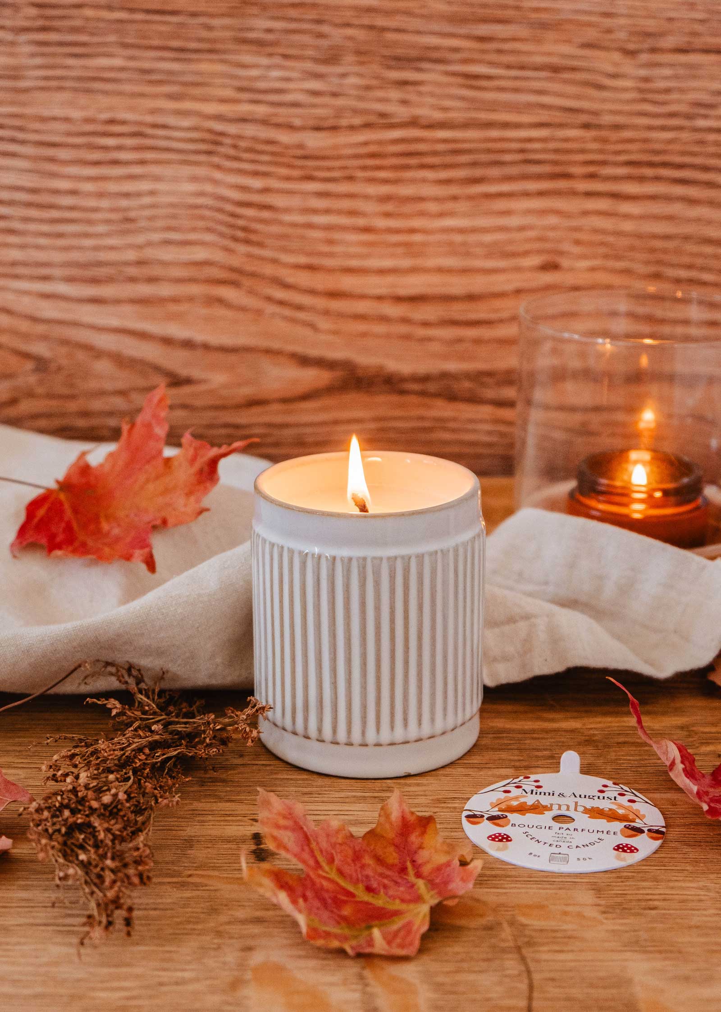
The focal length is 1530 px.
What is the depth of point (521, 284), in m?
0.754
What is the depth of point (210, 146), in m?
0.728
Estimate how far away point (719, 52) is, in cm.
71.9
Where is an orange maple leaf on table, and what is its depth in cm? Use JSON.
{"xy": [125, 494], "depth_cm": 61.5}
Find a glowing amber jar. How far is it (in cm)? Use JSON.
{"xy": [643, 495], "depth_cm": 63.8}
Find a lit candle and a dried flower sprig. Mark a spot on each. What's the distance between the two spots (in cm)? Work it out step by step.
Lit candle: pixel (367, 611), depth ≈ 50.0 cm
Dried flower sprig: pixel (124, 790), depth ≈ 46.9 cm
Difference across the image ≈ 9.1 cm
Depth difference = 50.0 - 46.9 = 3.1 cm
Distance = sqrt(difference across the image^2 + depth difference^2) = sqrt(9.1^2 + 3.1^2) = 9.6 cm
